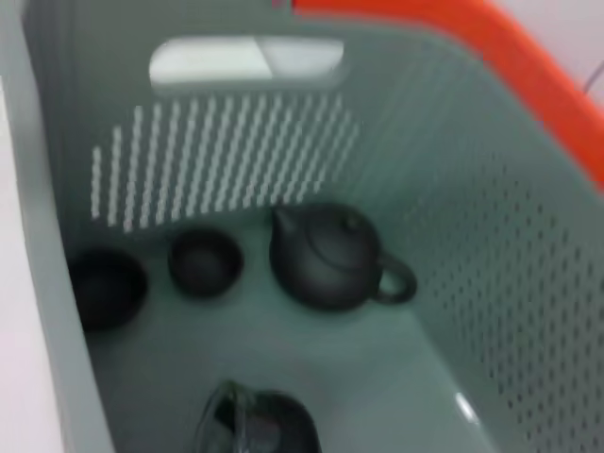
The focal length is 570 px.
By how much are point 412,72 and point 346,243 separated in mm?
111

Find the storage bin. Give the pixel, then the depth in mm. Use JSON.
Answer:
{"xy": [491, 283], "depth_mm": 349}

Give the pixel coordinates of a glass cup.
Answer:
(255,424)

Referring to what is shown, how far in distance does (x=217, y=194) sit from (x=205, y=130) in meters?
0.057

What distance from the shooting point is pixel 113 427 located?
304mm

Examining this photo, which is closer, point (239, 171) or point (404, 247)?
point (239, 171)

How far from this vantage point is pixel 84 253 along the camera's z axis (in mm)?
336

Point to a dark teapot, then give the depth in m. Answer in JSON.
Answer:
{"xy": [327, 256], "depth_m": 0.359}

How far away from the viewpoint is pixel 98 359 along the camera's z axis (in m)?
0.322

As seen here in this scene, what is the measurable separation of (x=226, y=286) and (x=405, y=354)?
0.130 metres

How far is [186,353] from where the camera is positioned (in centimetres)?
34.0

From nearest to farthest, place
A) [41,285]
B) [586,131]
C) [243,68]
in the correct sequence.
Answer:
1. [41,285]
2. [586,131]
3. [243,68]

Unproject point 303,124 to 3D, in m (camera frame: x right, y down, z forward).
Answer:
(-0.003, -0.063, 0.344)

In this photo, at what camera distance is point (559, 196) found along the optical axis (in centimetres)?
30.2

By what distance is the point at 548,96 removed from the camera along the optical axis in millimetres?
296

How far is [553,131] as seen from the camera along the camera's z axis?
29.8cm

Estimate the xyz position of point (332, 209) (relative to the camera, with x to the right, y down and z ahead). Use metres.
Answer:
(0.017, -0.013, 0.379)

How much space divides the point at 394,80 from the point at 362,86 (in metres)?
0.020

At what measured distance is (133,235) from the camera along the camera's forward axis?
1.149ft

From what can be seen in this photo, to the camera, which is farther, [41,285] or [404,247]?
[404,247]
